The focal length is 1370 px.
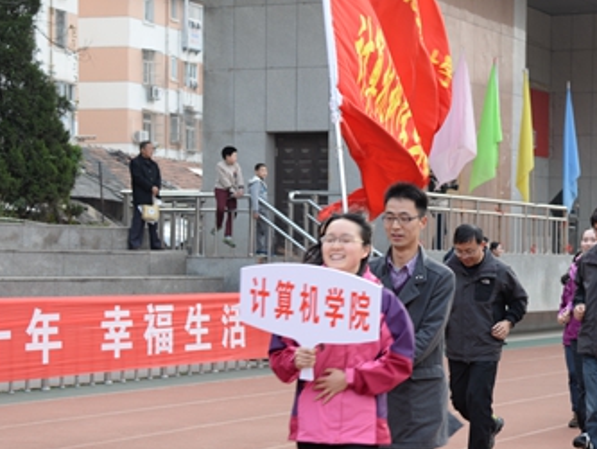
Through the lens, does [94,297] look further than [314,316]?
Yes

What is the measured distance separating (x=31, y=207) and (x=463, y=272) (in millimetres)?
15973

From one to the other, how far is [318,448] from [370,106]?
402 centimetres

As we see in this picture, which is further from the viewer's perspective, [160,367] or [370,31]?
[160,367]

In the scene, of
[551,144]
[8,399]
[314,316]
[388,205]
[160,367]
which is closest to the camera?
[314,316]

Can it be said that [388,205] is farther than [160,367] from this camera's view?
No

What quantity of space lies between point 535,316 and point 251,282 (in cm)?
2342

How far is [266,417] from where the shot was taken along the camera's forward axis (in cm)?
1323

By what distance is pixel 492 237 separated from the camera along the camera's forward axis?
26.9 meters

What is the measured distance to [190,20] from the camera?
72.3m

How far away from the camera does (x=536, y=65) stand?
38911mm

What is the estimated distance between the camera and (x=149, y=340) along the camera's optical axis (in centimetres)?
1673

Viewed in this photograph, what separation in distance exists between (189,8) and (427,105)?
62.4m

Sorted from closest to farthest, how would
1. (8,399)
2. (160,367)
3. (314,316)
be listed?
(314,316) < (8,399) < (160,367)

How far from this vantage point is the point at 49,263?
19185 mm

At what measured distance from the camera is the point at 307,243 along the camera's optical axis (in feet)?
73.6

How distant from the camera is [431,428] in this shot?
6.28 meters

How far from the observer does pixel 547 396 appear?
15497 mm

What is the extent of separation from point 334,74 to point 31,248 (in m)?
12.3

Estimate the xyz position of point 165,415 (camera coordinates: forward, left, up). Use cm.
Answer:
(1331, 127, -183)

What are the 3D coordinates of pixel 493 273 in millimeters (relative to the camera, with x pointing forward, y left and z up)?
(9724, -1392, -350)

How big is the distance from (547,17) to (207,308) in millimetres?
24355

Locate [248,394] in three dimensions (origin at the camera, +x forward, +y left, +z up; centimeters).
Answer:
(1533, 56, -188)
